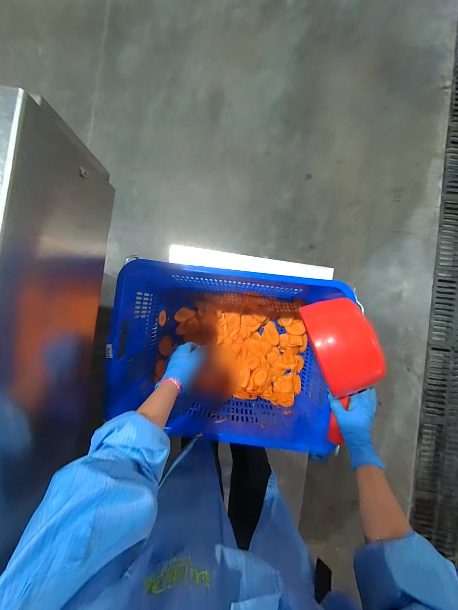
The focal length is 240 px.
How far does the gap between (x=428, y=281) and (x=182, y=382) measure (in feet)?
6.95

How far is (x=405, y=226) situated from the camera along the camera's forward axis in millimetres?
2025

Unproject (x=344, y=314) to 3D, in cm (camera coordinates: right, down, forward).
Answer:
(22.0, 1.8, 46.0)

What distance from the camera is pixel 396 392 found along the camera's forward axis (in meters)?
1.94

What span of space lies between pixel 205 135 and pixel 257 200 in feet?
2.23

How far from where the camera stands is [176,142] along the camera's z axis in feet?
6.57

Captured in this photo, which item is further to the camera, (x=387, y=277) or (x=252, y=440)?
(x=387, y=277)

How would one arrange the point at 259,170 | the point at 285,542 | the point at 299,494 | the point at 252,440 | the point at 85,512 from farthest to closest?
the point at 259,170 > the point at 299,494 > the point at 252,440 > the point at 285,542 > the point at 85,512

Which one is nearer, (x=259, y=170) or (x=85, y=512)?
(x=85, y=512)

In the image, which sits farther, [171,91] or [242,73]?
[171,91]

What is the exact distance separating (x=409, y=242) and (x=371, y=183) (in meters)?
0.62

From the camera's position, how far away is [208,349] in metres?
0.84

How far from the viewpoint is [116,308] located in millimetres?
614

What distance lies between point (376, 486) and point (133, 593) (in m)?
0.40

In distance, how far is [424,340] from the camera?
1867mm

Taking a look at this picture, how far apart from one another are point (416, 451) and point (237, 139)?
2926 mm

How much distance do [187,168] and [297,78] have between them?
1067mm

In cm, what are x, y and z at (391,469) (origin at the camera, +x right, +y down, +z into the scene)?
(127.3, 129.0, 189.6)

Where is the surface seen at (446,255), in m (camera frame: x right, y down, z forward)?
(1.743, -0.398, 1.937)

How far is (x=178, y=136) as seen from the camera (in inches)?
79.33

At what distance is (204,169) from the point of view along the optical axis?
2.03m

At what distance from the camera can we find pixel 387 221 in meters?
1.84

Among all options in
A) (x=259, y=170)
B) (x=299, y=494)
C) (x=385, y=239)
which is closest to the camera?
(x=299, y=494)
